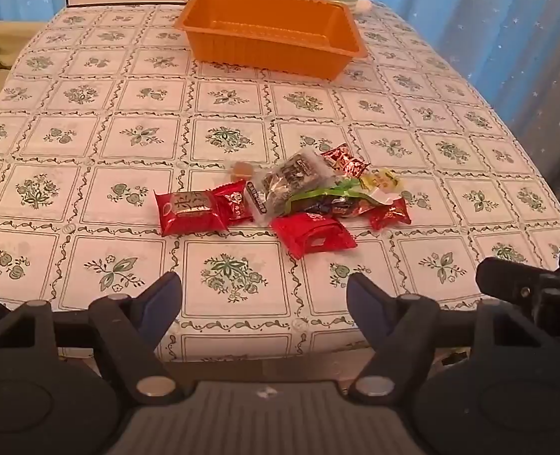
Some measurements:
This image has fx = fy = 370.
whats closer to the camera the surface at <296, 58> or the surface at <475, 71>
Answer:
Pretty sure it's the surface at <296, 58>.
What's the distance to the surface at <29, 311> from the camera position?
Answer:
Around 0.080 m.
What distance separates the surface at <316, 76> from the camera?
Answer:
It's 0.520 m away.
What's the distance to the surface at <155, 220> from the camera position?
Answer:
Close to 0.329 m.
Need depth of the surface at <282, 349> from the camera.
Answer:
About 0.289 m.
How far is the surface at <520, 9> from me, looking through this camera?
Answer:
It's 0.819 m away.
